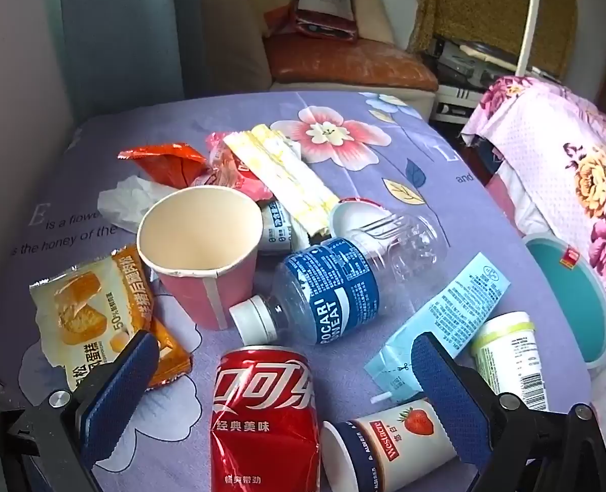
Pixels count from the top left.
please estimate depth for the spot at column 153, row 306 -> 213 millimeters.
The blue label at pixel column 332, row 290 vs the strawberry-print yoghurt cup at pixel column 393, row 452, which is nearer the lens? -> The strawberry-print yoghurt cup.
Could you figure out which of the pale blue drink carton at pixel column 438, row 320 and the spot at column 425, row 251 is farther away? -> The spot at column 425, row 251.
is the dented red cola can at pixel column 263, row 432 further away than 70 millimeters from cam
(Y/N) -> Y.
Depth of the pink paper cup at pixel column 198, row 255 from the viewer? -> 208 millimeters.
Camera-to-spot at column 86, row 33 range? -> 347 millimeters.
